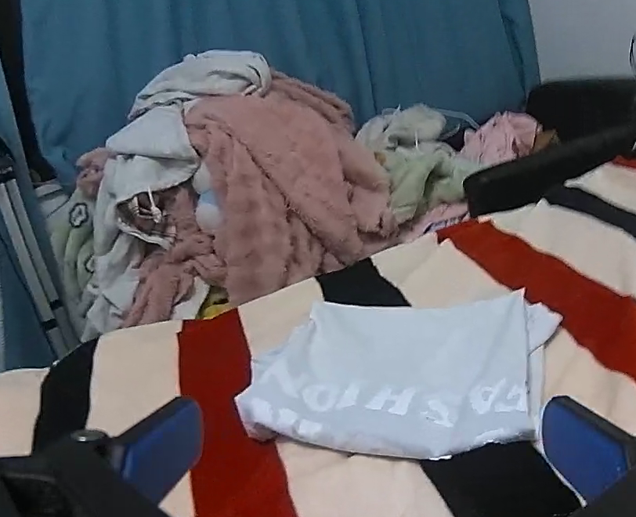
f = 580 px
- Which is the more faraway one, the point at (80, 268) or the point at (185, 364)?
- Between the point at (185, 364) and the point at (80, 268), the one that lies farther from the camera is the point at (80, 268).
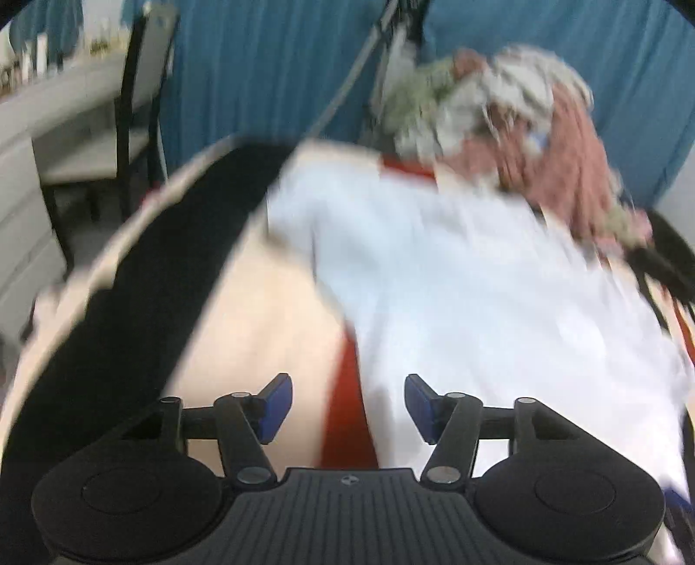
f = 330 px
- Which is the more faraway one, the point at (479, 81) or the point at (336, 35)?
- Between the point at (336, 35) and the point at (479, 81), the one that lies farther from the camera is the point at (336, 35).
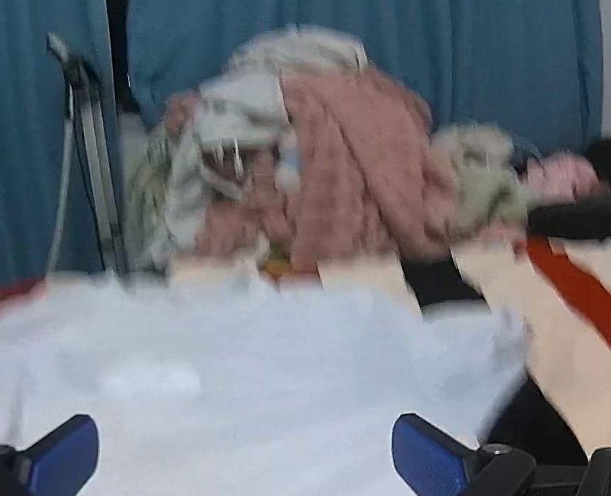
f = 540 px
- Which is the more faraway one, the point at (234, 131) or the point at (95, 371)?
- Between the point at (95, 371) and the point at (234, 131), the one that lies farther from the camera is the point at (234, 131).
